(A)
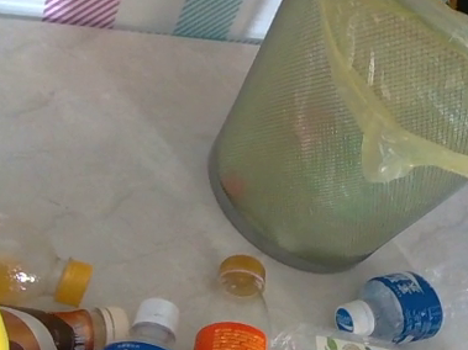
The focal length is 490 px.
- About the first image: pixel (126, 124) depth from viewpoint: 51.3 centimetres.
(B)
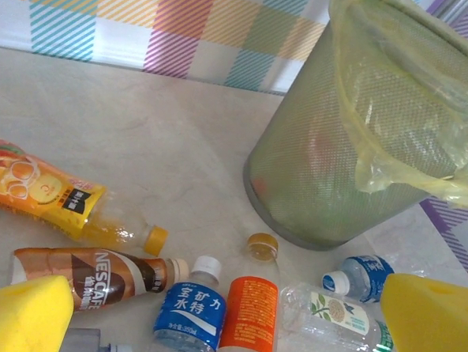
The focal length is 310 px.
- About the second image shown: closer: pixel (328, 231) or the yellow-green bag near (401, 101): The yellow-green bag near (401, 101).
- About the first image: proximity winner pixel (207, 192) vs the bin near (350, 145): The bin near (350, 145).
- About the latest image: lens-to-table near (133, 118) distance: 47.6 centimetres.
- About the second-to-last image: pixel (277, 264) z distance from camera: 47.8 centimetres.
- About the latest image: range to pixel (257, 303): 31.3 centimetres.
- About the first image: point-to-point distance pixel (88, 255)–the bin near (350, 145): 22.8 centimetres.
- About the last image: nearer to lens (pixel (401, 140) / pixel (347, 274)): Pixel (401, 140).
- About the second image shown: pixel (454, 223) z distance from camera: 69.5 centimetres.
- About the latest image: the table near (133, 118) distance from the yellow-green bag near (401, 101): 36.6 centimetres.
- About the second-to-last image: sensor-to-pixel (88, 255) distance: 40.2 centimetres.
